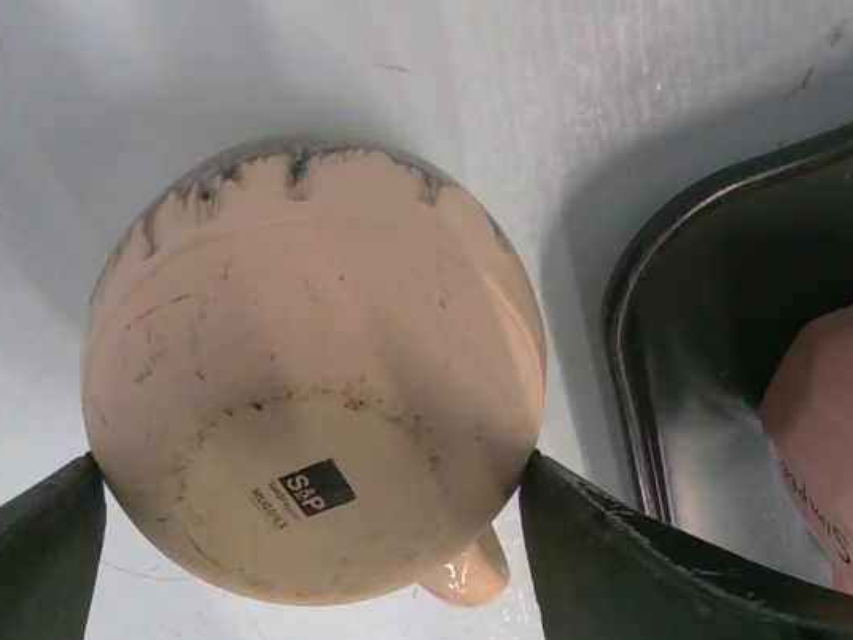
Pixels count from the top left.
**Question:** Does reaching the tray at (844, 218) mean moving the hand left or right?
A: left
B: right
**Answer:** B

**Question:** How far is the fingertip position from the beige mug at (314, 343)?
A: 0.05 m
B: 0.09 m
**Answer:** A

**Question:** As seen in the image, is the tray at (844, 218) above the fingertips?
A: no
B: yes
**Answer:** B

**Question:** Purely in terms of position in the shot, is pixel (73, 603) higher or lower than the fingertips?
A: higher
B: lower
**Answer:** B

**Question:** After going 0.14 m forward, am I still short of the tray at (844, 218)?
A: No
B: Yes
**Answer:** A

